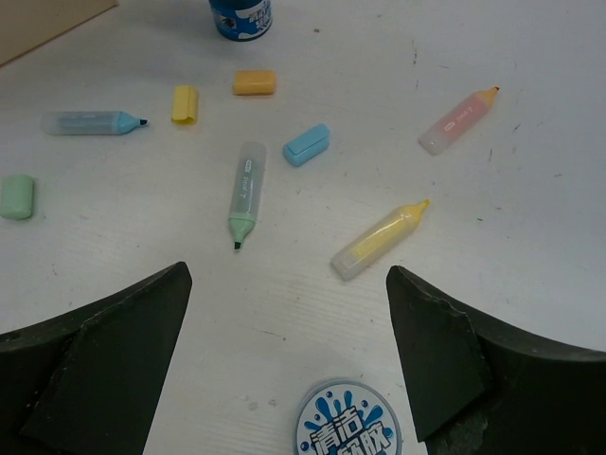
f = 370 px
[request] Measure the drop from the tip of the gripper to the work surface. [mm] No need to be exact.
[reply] 165 millimetres
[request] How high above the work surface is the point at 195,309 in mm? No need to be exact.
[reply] 0 millimetres
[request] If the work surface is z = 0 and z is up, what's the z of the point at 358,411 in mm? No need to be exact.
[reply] 70 millimetres
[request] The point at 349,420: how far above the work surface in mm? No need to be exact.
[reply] 70 millimetres
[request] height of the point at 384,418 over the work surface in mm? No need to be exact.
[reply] 71 millimetres
